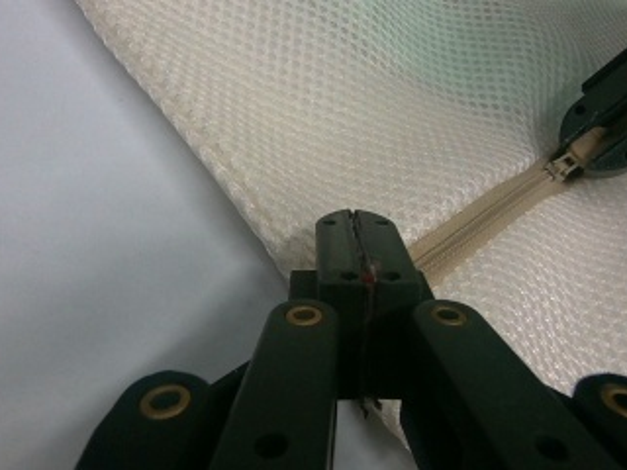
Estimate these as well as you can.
The distance between the lens and the spot at column 577, row 138 is 14.4 cm.
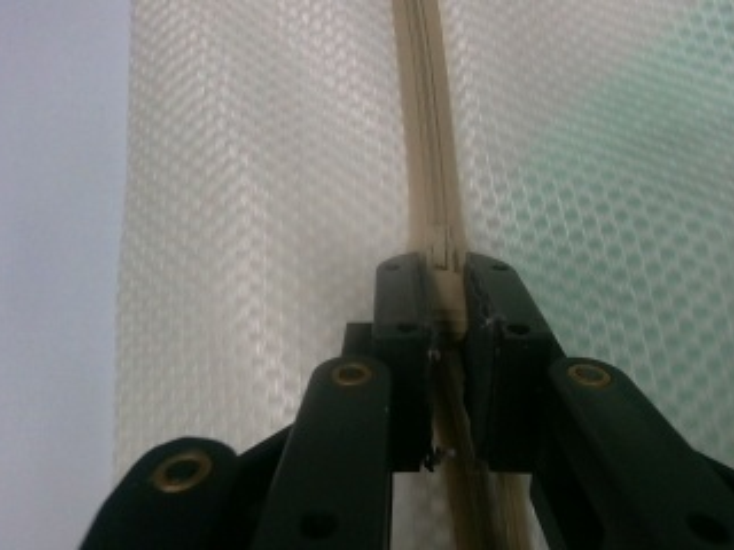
The distance between the lens and the spot at column 705, row 406 is 10.3 cm.
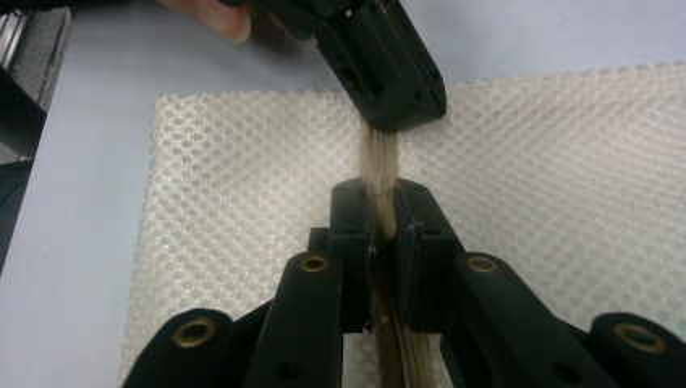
The distance between the lens and the spot at column 659, row 154 is 11.2 cm.
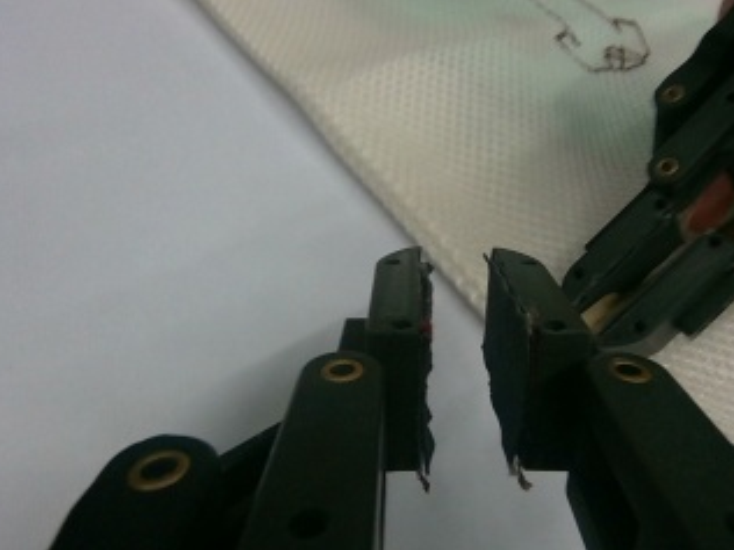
The distance between the lens and the spot at column 674, row 314 is 11.5 cm.
